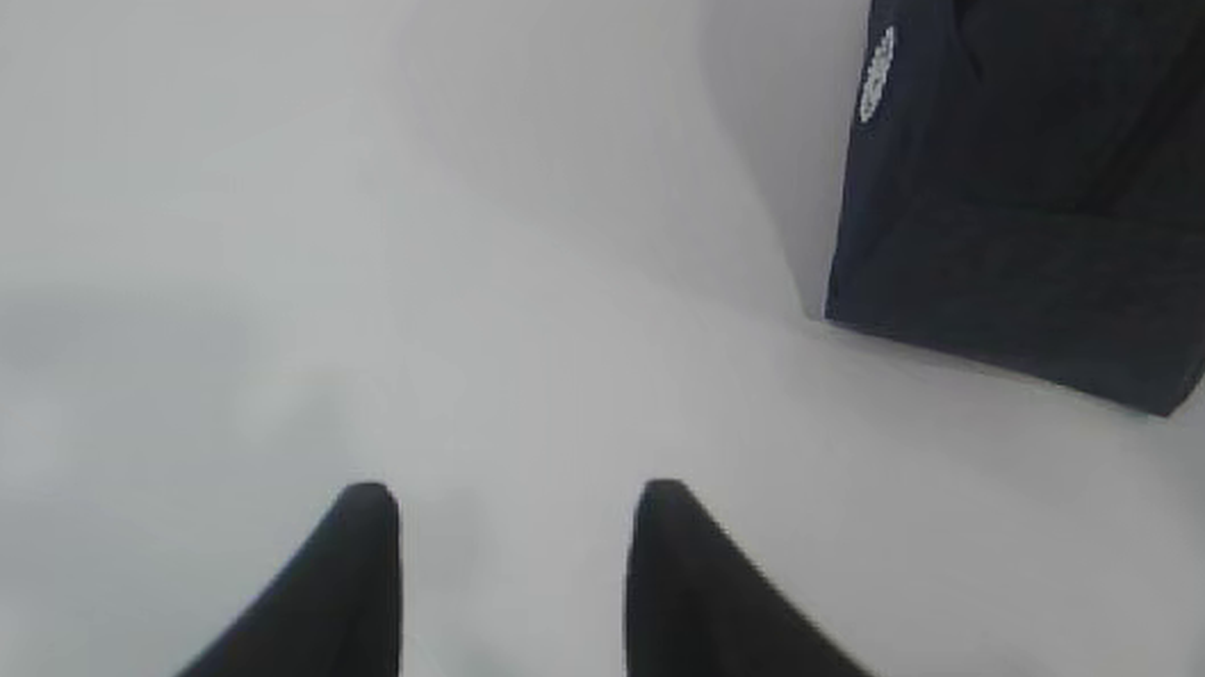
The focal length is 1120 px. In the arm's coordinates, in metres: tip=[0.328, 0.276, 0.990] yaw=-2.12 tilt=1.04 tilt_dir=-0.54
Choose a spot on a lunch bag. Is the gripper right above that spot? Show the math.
Lunch bag: pixel (1039, 99)
Spot straight below the gripper: below the image
Error right in the image ~ 0.146 m
Error up in the image ~ 0.181 m
Image right, in the arm's axes = (cos(yaw), sin(yaw)) = (cos(-2.12), sin(-2.12)) = (-0.522, -0.853)
Image up, in the arm's axes = (-sin(yaw), cos(yaw)) = (0.853, -0.522)
Move = error right * image right + error up * image up = 0.146 * (-0.522, -0.853) + 0.181 * (0.853, -0.522) = (0.078, -0.219) m
Goal = tip + move = (0.328, 0.276) + (0.078, -0.219) = (0.406, 0.057) m
Length of the move = sqrt(0.078**2 + (-0.219)**2) = 0.232 m
Lined up (within 0.02 m)? 0.232 >= 0.02, so no
